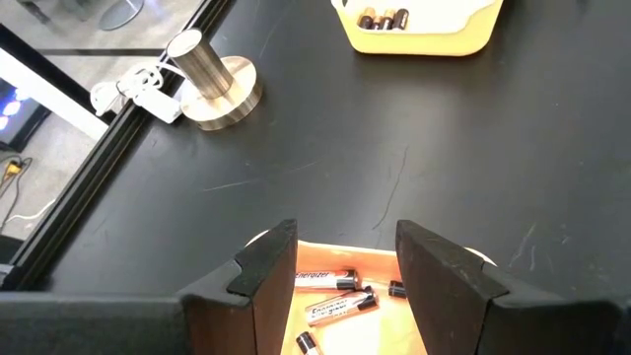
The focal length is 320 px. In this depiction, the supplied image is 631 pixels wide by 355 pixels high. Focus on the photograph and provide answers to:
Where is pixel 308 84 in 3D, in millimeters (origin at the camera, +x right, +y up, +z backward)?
(-13, 121, -398)

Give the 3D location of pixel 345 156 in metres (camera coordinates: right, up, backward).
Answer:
(0.027, 0.024, -0.316)

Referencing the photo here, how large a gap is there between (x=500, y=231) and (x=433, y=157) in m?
0.083

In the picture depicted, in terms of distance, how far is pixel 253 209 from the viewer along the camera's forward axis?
1.031ft

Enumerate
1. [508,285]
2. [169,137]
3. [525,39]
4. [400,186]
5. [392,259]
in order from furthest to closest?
[169,137], [525,39], [400,186], [392,259], [508,285]

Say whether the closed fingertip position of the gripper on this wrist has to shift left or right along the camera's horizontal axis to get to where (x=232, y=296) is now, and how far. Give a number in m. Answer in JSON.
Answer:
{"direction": "left", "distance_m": 0.026}

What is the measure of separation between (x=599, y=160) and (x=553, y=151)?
0.031 meters

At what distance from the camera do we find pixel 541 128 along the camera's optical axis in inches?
10.94

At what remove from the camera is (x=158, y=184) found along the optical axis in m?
0.375

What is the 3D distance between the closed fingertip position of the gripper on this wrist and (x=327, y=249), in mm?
126

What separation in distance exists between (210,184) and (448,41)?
0.300 metres

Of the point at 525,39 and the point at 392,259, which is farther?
the point at 525,39

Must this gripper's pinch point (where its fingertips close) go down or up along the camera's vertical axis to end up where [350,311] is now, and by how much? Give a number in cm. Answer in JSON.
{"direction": "down", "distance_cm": 7.5}

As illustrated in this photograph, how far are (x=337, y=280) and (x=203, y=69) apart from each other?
28.9cm

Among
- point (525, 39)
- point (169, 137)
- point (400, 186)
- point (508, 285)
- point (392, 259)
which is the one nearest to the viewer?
point (508, 285)

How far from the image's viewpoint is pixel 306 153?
1.092ft

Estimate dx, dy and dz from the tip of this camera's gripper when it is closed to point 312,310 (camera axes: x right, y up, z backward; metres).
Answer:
(-0.015, -0.078, -0.131)

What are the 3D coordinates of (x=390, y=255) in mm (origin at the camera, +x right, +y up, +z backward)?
(49, -51, -218)

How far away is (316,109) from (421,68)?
126 mm

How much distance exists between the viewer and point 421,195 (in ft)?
0.900

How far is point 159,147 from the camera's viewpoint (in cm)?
41.6

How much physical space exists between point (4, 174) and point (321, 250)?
3019 mm

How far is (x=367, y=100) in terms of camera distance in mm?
345

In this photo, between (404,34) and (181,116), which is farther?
(181,116)

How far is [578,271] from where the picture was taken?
21.7 centimetres

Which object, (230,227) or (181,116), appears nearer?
(230,227)

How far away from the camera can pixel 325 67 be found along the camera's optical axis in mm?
408
